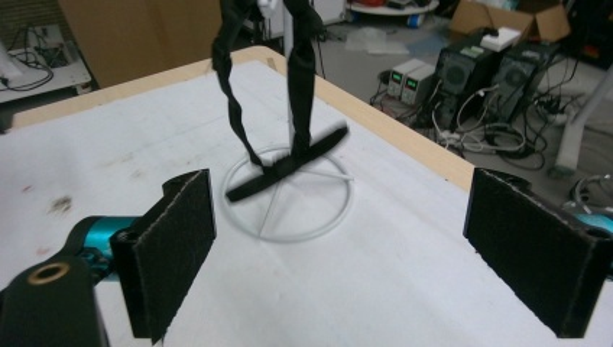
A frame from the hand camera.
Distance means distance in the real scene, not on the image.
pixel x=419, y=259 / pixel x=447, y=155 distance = 181 mm
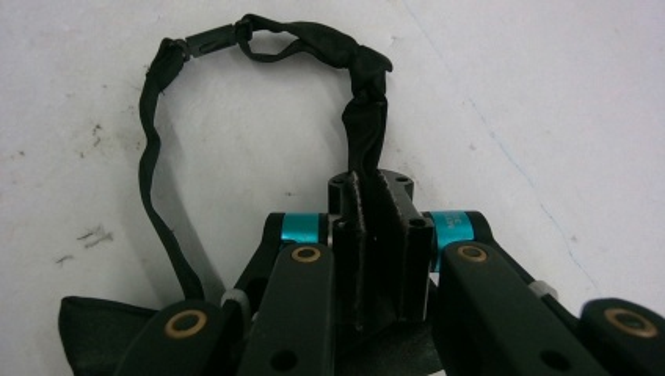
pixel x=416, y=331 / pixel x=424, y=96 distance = 87 mm
